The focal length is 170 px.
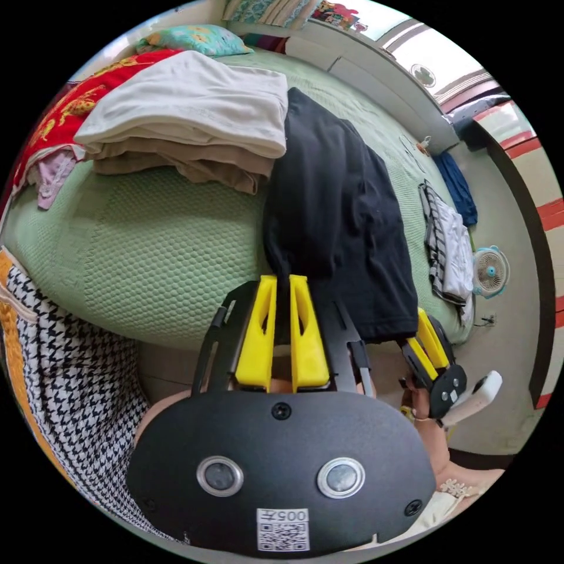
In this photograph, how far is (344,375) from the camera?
0.063m

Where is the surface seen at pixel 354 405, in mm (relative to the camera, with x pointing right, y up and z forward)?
(25, -43, 47)

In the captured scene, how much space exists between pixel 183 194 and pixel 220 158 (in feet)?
0.235

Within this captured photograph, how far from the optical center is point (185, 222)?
0.170 metres

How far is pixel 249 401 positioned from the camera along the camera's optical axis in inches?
1.91

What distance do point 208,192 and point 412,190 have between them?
630 millimetres

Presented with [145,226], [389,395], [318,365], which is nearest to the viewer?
[318,365]

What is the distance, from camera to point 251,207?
20.2 cm

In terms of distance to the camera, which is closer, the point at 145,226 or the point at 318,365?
the point at 318,365

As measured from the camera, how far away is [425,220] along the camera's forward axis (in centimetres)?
40.7

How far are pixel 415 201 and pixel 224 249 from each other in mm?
595

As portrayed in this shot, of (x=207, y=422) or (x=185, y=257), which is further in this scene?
(x=185, y=257)

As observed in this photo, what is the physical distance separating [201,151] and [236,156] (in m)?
0.040

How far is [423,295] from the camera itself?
0.336m

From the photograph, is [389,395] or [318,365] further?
[389,395]

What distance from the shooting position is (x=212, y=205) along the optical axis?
0.184 m

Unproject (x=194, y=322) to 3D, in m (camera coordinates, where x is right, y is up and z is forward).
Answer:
(-0.107, -0.045, 0.176)

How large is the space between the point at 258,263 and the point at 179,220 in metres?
0.114

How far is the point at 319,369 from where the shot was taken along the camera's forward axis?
0.217ft

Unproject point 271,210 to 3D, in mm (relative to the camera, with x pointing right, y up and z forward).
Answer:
(-16, 95, 197)

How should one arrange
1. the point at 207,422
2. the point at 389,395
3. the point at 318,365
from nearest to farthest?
the point at 207,422 → the point at 318,365 → the point at 389,395

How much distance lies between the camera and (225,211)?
0.622ft

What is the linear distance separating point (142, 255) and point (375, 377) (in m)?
1.393
